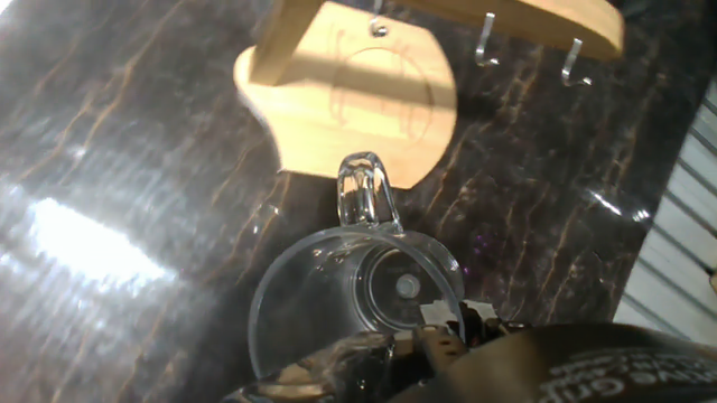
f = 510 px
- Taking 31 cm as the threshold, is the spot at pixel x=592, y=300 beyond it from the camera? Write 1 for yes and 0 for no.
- 1
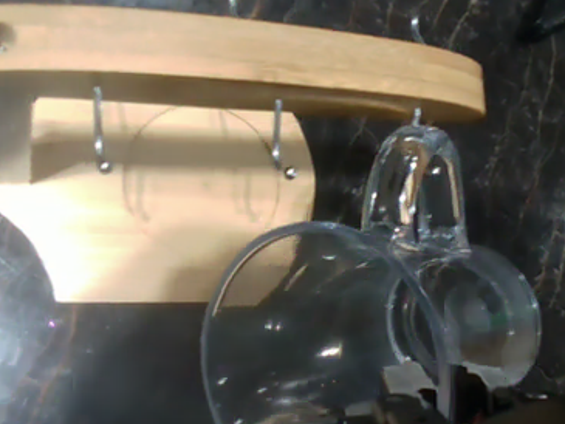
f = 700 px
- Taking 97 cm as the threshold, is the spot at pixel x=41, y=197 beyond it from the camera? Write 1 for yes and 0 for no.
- 0
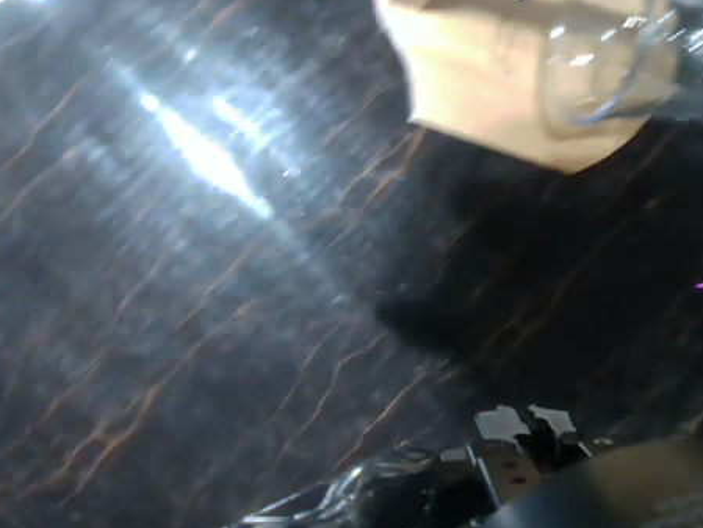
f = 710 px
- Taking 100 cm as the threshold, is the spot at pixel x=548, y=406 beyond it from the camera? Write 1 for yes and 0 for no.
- 0
